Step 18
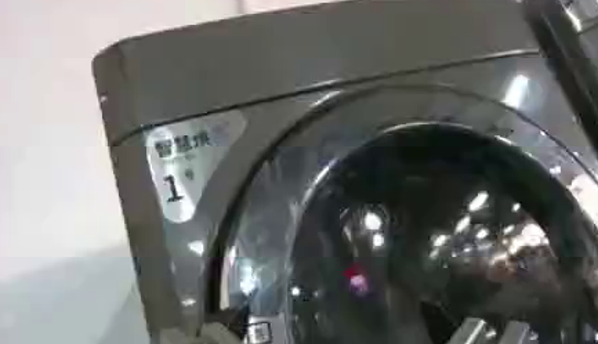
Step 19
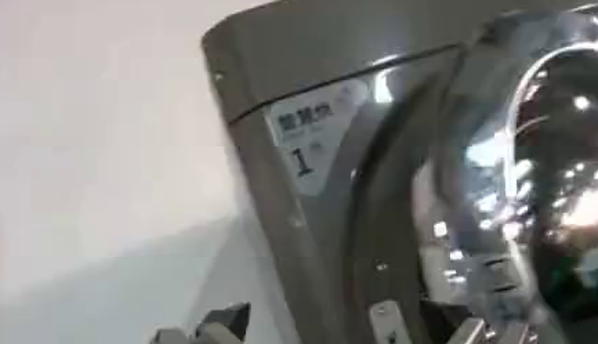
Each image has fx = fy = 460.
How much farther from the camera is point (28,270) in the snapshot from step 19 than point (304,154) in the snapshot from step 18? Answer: 0.645 meters
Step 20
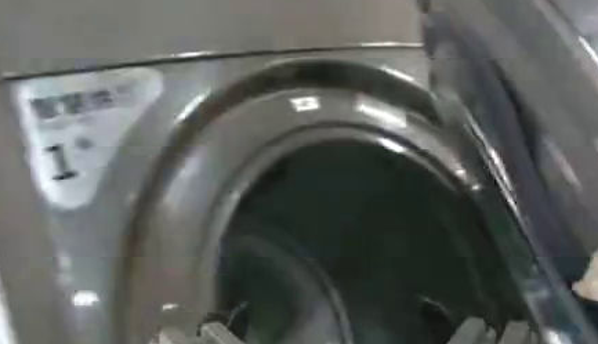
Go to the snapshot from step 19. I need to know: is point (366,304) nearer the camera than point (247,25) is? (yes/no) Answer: yes
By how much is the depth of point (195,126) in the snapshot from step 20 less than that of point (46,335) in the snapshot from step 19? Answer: 0.665 meters
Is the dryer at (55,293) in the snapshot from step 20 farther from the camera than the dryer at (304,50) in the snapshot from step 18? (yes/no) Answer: no
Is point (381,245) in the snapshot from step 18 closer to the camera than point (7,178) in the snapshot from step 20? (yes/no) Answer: no
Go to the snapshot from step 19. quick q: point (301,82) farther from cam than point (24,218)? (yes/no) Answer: no
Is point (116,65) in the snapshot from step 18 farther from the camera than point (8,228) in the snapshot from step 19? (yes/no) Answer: no
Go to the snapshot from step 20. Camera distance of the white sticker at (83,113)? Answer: about 0.399 meters
